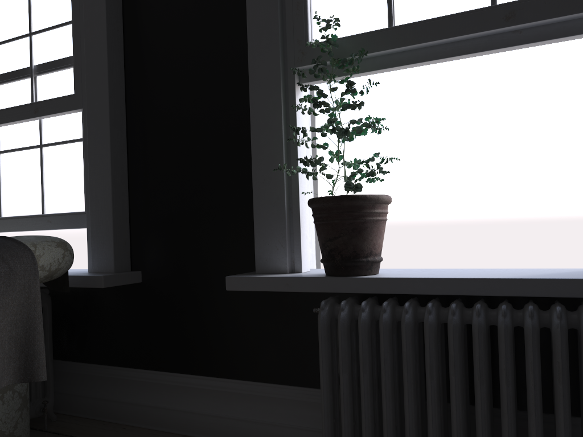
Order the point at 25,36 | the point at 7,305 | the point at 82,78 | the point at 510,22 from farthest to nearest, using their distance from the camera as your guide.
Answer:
the point at 25,36 → the point at 82,78 → the point at 510,22 → the point at 7,305

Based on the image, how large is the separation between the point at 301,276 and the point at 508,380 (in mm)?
919

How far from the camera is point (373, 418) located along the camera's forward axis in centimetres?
203

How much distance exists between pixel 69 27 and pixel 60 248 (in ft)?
5.50

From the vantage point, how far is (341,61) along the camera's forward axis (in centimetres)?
216

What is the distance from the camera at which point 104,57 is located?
2922 millimetres

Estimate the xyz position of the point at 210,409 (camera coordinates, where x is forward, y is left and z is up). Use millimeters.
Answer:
(2760, 441, -989)

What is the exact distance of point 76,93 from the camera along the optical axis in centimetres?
306

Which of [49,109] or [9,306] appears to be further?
[49,109]

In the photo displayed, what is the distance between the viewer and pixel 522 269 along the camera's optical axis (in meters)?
2.17

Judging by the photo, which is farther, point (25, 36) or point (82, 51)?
point (25, 36)

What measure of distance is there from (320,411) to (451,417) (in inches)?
30.9

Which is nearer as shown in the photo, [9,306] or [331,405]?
[9,306]

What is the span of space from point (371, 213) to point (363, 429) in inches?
34.3

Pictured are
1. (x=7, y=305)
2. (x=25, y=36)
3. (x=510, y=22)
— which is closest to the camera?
(x=7, y=305)

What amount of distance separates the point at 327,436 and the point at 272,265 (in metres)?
0.81

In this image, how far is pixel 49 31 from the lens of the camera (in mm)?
3196

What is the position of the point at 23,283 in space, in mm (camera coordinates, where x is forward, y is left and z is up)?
(1927, 1022, -208)

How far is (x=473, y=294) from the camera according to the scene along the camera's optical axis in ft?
6.26

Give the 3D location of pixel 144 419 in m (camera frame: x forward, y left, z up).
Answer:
(2.94, 0.86, -1.11)

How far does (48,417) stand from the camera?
125 inches

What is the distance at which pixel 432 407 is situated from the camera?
1888 millimetres

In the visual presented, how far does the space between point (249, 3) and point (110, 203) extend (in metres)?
1.35
